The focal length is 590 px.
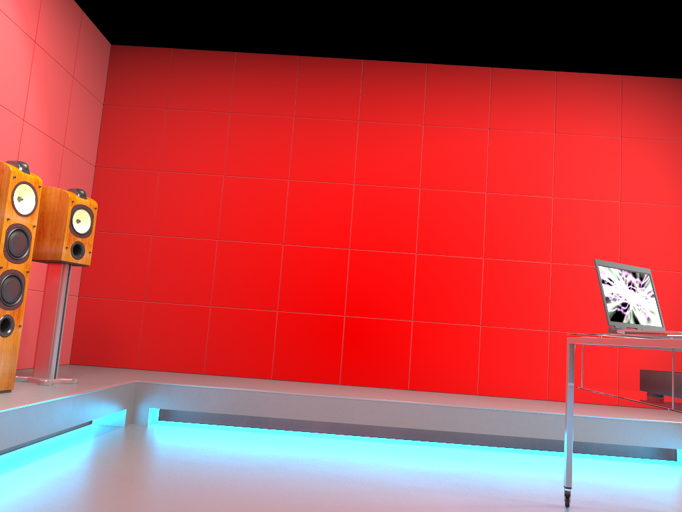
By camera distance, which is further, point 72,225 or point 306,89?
point 306,89

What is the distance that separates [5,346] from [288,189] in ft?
7.69

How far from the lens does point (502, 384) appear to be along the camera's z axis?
4.27 metres

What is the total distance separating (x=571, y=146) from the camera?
449 cm

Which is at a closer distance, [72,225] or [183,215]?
[72,225]

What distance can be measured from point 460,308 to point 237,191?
1.89 m

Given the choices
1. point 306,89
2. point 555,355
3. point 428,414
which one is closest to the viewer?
point 428,414

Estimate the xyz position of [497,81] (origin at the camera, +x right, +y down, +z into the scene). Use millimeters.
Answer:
(1209, -1348, 4572)

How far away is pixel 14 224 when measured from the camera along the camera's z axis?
2649mm

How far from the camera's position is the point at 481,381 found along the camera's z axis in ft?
14.0

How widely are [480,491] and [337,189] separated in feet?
8.38

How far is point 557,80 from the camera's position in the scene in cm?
457

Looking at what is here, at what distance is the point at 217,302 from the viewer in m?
4.39

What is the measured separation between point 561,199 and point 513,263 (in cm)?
62

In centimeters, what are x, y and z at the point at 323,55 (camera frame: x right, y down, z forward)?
(-14, -157, 464)

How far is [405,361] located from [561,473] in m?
1.50

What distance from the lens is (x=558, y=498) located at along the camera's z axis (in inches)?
98.3

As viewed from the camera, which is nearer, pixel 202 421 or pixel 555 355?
pixel 202 421

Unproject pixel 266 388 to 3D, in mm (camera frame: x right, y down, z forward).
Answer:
(-467, 824, 3679)

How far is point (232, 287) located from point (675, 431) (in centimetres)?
302

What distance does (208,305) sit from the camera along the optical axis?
4392mm

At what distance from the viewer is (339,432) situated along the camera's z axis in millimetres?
3670

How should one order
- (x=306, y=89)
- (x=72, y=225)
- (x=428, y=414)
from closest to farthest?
(x=72, y=225), (x=428, y=414), (x=306, y=89)
